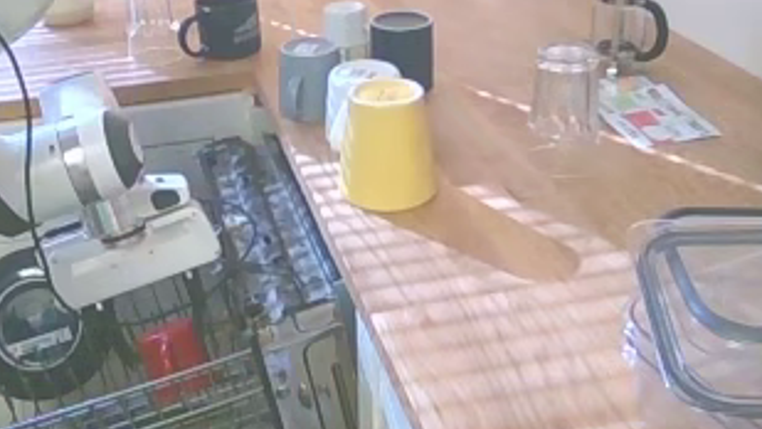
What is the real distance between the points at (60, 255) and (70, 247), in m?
0.014
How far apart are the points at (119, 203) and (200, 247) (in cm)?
11.2
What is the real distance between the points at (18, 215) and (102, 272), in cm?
17.1
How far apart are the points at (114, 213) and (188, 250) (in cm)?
10.1
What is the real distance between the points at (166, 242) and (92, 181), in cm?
17.0
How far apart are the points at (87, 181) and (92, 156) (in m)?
0.026
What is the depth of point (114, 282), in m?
1.110
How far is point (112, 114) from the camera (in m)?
0.994
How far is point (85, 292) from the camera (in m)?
1.107
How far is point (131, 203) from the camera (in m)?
1.077
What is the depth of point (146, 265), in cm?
111.2
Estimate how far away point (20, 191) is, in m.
0.958
